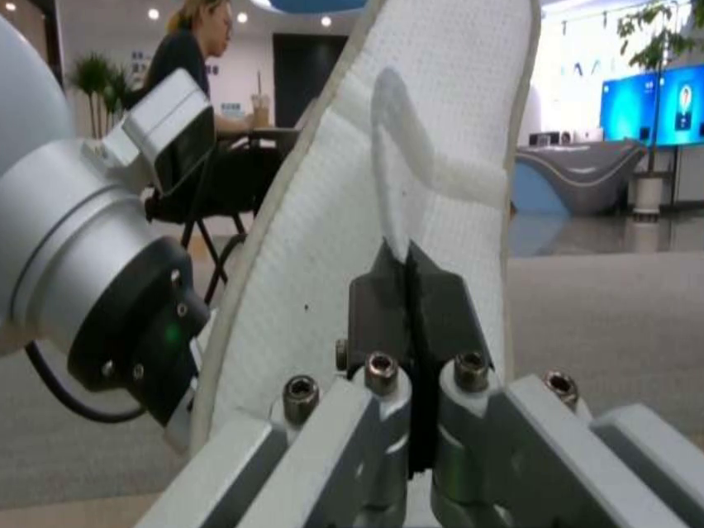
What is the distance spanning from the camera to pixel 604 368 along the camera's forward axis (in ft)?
4.504

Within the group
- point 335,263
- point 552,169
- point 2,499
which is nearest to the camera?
point 335,263

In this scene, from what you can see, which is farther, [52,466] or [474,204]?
[52,466]

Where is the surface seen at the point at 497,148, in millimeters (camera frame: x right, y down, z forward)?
(67, -40, 185)

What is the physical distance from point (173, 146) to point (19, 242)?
0.071 meters

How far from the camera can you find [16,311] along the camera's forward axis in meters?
0.179

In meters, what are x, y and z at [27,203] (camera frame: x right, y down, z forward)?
(-0.139, -0.019, 0.175)

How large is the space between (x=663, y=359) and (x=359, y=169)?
1.721m

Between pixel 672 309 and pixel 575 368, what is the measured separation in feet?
3.341

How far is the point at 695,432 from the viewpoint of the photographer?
39.51 inches

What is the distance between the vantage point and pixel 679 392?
3.917 feet

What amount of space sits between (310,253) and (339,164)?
1.16 inches

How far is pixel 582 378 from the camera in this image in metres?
1.289

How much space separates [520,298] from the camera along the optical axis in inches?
84.42

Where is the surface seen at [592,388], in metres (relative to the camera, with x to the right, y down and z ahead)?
(0.760, 0.296, 1.235)

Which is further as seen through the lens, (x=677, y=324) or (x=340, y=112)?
(x=677, y=324)

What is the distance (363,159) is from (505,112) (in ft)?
0.265

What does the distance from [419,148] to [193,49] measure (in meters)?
1.782

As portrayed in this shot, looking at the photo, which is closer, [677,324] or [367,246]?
[367,246]

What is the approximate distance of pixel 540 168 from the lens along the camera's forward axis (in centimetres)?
620.7

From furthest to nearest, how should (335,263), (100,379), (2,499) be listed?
(2,499)
(100,379)
(335,263)

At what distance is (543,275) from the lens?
2.645 meters

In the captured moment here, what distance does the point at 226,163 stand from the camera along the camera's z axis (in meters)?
1.778
